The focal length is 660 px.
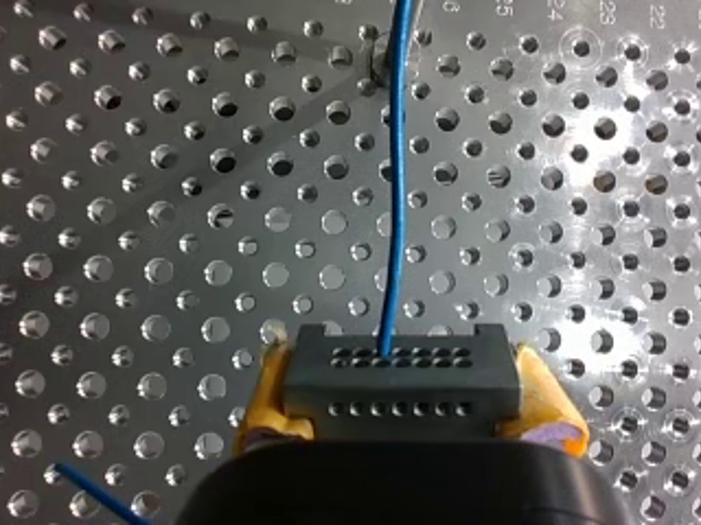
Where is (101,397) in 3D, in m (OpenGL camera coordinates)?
(-0.085, -0.046, -0.231)

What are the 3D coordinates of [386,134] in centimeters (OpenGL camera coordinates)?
(1.3, 4.7, -24.2)

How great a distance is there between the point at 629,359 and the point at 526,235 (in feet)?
0.198

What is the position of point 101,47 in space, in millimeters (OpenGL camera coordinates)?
(-87, 76, -241)

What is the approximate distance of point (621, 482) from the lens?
0.783 ft

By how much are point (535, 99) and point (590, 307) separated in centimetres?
8.1

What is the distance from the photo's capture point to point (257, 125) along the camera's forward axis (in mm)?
240

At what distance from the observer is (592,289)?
0.790 ft

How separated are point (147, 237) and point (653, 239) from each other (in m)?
0.185

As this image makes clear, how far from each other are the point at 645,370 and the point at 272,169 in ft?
0.513

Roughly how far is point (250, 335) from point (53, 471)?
0.079 metres

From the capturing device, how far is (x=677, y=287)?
24.2 centimetres

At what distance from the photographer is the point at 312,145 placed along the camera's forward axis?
9.59 inches

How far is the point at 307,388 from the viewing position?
0.115m

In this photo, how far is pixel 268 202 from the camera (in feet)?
0.781

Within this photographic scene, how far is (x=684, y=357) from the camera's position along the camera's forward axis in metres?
0.240

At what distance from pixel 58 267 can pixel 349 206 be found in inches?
4.02

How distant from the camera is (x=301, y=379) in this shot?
0.116 meters
